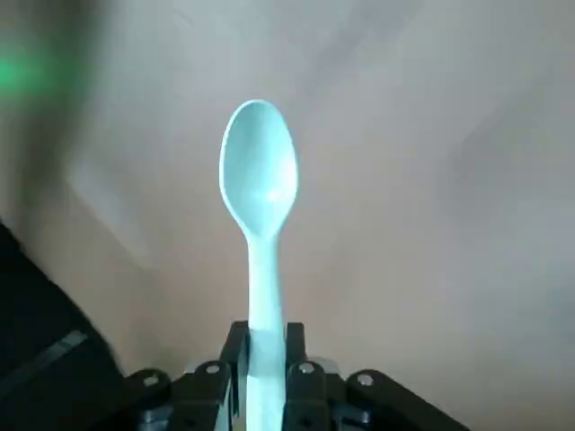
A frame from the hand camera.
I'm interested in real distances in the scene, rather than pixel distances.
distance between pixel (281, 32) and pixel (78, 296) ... 618mm.
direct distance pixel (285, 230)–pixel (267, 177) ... 159mm.
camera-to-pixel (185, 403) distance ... 85mm.
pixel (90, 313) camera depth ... 638mm.
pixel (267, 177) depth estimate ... 151mm.
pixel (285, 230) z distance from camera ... 307mm.
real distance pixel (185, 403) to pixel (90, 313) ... 663mm.
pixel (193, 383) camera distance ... 101mm.
